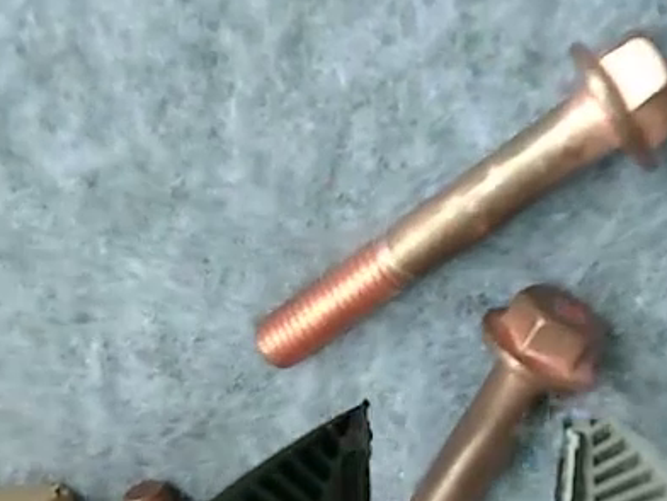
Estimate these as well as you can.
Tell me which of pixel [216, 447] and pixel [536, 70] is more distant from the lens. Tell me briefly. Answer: Pixel [216, 447] is the more distant one.
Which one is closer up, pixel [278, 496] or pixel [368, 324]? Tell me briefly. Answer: Pixel [278, 496] is nearer the lens.
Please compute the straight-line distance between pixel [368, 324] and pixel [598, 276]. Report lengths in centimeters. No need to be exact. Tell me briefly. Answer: Around 4 cm.
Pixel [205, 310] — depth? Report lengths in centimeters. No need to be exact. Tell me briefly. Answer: Looks like 13 cm.
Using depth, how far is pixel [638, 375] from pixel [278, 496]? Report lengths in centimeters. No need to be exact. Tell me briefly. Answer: My estimate is 6 cm.
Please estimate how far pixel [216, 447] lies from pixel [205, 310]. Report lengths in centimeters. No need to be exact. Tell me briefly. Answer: roughly 3 cm
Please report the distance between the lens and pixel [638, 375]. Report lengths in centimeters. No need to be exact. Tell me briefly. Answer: The depth is 12 cm.
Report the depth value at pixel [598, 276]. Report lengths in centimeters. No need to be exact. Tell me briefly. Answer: That's 12 cm.
